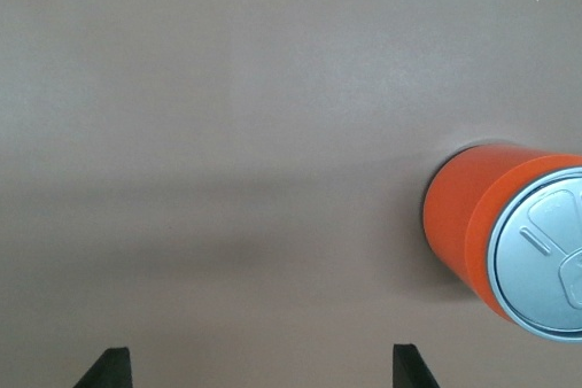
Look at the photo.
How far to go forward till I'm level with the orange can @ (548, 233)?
Estimated 0.23 m.

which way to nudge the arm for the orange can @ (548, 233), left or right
Right, no doubt.

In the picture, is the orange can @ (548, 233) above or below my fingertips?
The orange can @ (548, 233) appears above the fingertips in the picture.

